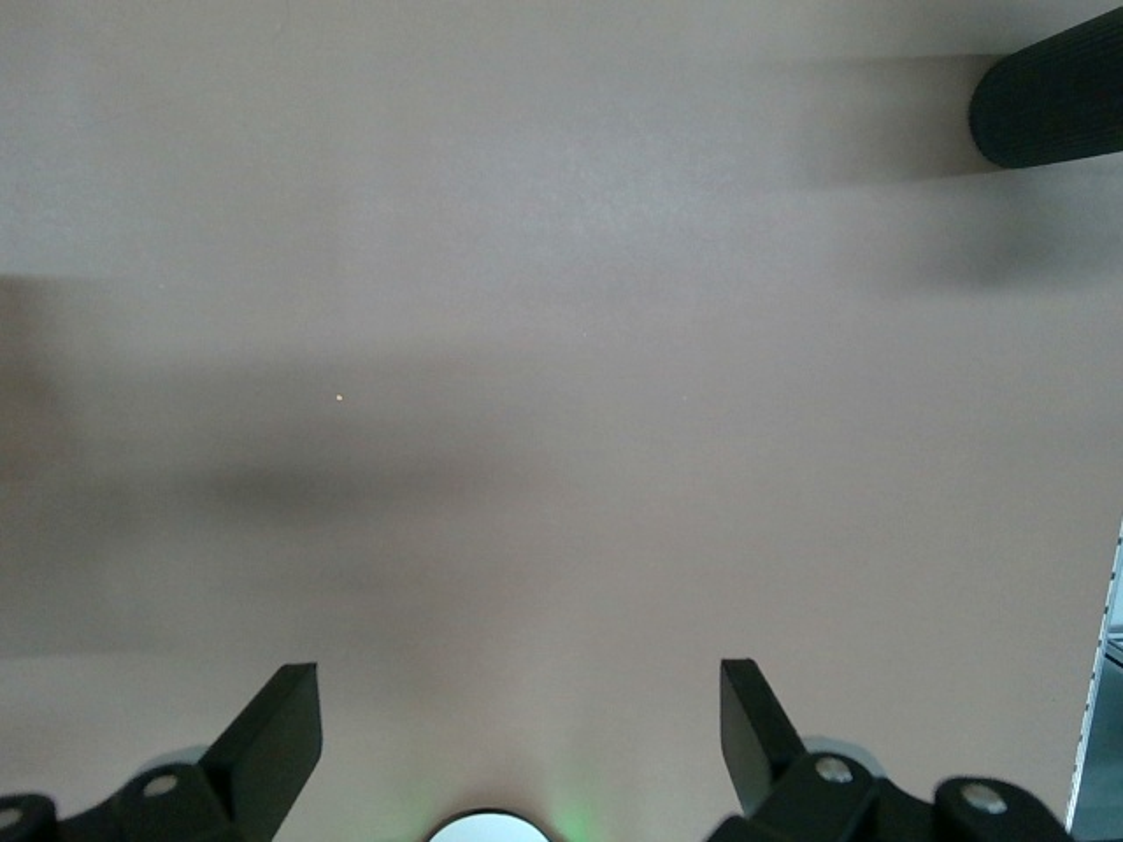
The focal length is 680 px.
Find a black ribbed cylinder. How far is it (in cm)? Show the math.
Location: (1053, 106)
Edge pixels: (1041, 42), (1061, 161)
Size in the image = √((1061 - 1041)² + (161 - 42)²) = 121 px
True size ≈ 9.3 cm
Depth = focal length × true size / size in the image = 680 × 9.3 / 121 = 52.3 cm
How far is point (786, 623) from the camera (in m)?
0.688
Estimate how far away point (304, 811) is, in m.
0.705
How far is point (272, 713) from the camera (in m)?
0.125
